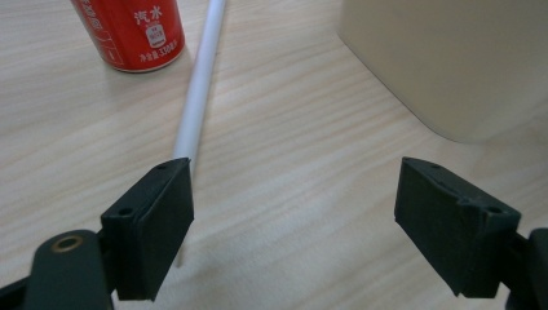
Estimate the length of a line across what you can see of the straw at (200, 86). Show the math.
Real size ≈ 1.3 cm
Edges: (188, 84), (210, 88)
Apparent size = sqrt((210 - 188)^2 + (88 - 84)^2) = 22 px
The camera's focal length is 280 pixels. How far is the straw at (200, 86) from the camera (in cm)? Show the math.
Distance = focal length * real size / apparent size = 280 * 1.3 / 22 = 16.5 cm
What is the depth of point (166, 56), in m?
0.180
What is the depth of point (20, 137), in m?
0.153
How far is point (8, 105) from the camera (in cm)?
16.4
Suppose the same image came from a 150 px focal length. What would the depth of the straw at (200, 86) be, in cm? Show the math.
Distance = focal length * real size / apparent size = 150 * 1.3 / 22 = 8.9 cm
